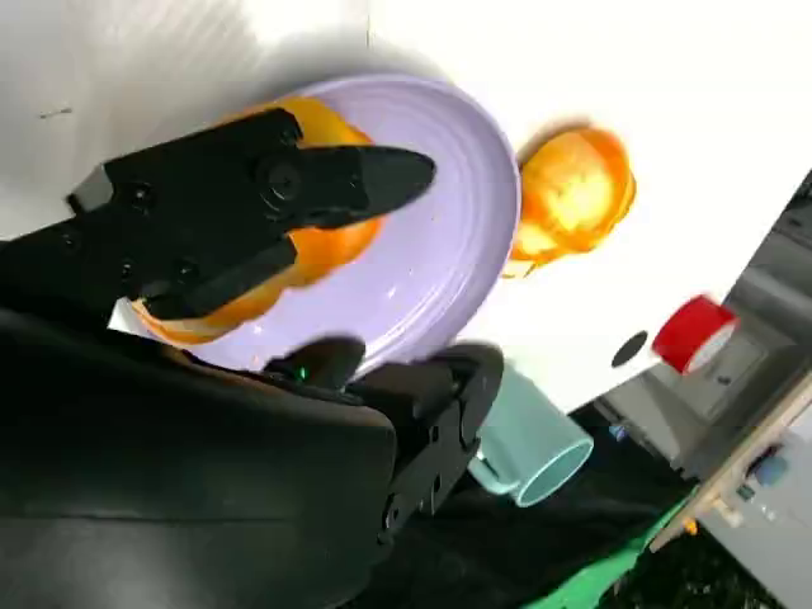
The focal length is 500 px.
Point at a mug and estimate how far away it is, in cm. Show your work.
Position in the image: (534, 447)
Edge pixels: (480, 483), (553, 405)
Span in the image = √((553 - 480)² + (483 - 405)²) = 107 px
Real span ≈ 8.6 cm
Depth = focal length · real span / span in the image = 500 · 8.6 / 107 = 40.2 cm
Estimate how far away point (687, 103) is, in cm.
33.6
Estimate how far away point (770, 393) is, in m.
1.597
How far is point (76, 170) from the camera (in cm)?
17.3
